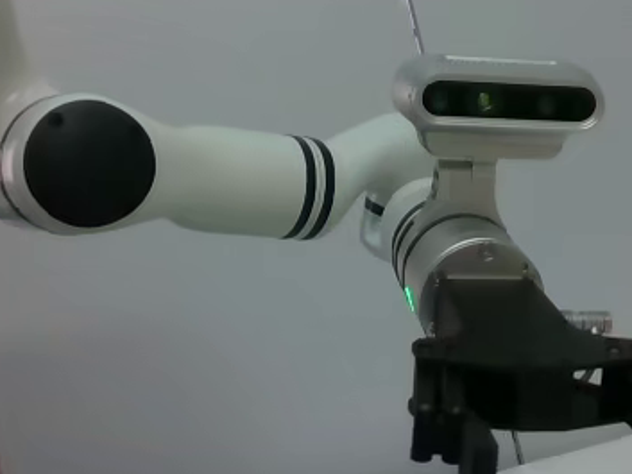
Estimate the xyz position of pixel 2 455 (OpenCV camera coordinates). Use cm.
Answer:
(-24.7, 17.2, 90.4)

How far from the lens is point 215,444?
35.72 inches

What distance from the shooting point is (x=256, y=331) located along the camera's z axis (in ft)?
2.95

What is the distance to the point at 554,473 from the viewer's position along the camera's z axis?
86.6 centimetres

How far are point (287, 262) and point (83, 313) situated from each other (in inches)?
6.55

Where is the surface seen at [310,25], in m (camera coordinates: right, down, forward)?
(-0.005, -0.171, 0.871)

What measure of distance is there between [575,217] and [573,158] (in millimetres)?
50

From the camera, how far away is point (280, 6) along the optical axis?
0.87 meters

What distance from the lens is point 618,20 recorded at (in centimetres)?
87.6

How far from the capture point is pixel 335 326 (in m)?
0.90

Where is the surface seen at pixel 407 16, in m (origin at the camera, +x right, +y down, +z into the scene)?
(0.074, -0.180, 0.872)

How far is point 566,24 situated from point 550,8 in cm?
1.9

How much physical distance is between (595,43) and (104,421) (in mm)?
504

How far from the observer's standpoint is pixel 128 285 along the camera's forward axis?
89.3cm

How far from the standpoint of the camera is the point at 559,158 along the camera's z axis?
35.05 inches

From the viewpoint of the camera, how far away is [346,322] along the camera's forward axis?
2.962 feet

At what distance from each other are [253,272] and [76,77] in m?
0.21

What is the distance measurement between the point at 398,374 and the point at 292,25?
0.30m
